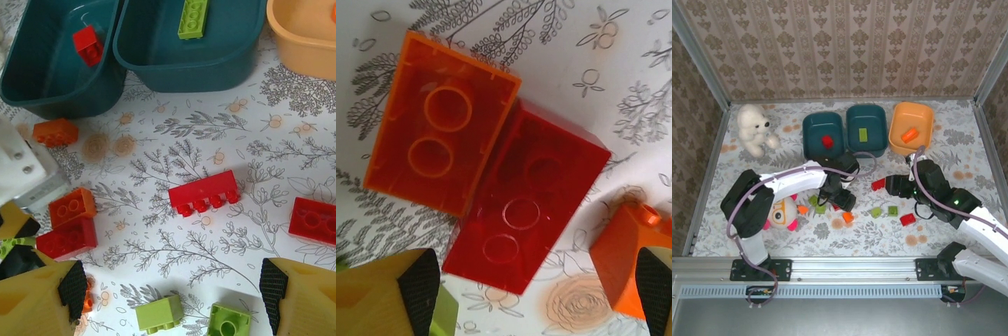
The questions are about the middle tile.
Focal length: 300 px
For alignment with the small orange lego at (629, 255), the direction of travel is right.
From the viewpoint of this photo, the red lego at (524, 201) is 10 cm away.
